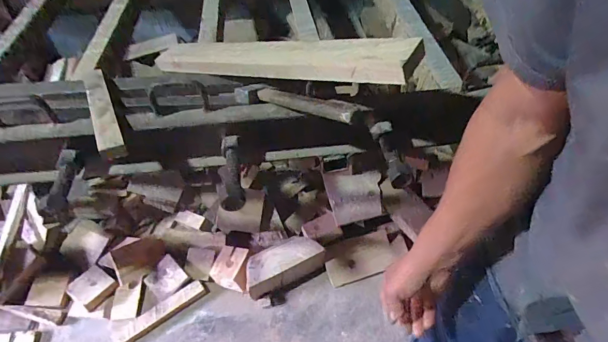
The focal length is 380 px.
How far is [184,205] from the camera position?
1.492m

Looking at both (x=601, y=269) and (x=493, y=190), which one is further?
(x=493, y=190)

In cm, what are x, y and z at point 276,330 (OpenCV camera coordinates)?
(-9.2, 52.8, 126.8)

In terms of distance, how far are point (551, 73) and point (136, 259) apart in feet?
4.454

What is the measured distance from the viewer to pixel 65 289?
1.283 m

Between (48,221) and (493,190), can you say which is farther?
(48,221)

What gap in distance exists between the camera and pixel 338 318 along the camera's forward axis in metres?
1.296

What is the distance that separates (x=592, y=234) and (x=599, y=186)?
4.1 centimetres

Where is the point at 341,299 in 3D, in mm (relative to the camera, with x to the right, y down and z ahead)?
(132, 446, 1330)

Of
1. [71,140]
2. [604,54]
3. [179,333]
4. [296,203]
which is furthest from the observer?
[296,203]

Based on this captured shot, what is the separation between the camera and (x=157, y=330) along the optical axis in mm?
1235

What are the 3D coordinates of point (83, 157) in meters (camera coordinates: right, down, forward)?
(-0.462, -0.029, 0.803)

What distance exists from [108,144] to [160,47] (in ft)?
3.992

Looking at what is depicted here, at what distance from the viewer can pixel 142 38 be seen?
168.1cm

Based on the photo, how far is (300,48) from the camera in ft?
2.373

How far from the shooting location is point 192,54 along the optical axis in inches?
35.92

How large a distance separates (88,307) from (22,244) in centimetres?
33.4

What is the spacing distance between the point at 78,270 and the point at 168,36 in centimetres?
104.2

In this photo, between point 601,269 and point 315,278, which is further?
point 315,278

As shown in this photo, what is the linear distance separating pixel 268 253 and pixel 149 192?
53.2 centimetres

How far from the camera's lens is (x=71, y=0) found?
1.481 m

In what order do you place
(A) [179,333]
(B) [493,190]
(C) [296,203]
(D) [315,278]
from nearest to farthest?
1. (B) [493,190]
2. (A) [179,333]
3. (D) [315,278]
4. (C) [296,203]

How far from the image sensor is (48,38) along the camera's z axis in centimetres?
160.6
